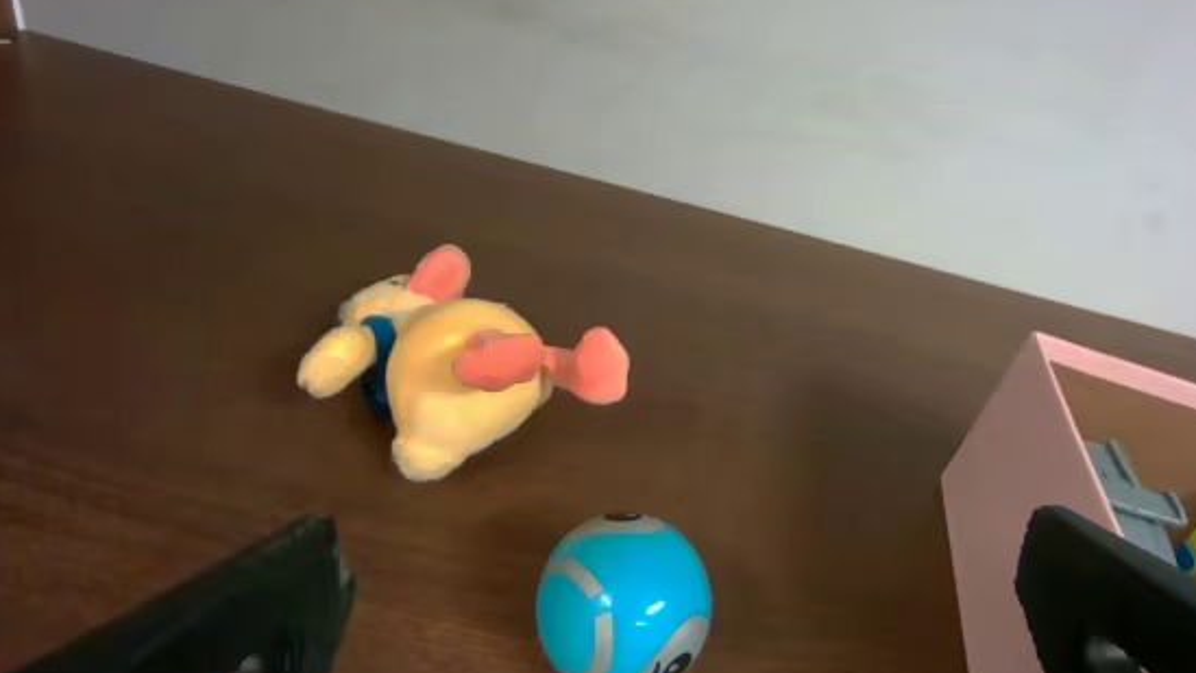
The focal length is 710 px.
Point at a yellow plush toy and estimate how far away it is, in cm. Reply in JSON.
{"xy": [454, 360], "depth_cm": 27.6}
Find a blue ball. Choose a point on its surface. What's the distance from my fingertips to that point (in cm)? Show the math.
Where the fingertips would meet: pixel (685, 548), depth: about 9.5 cm
Blue ball: pixel (624, 586), depth: about 21.6 cm
Ahead = object depth - fingertip depth = 21.6 - 9.5 = 12.1 cm
Right of the fingertips: about -2.0 cm
Down from the fingertips: about 5.5 cm
Straight-line distance = sqrt(ahead^2 + right^2 + down^2) = sqrt(12.1^2 + (-2.0)^2 + 5.5^2) = 13.4 cm
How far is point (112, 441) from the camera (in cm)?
27.5
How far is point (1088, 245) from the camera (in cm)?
62.5
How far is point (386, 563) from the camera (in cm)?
26.2
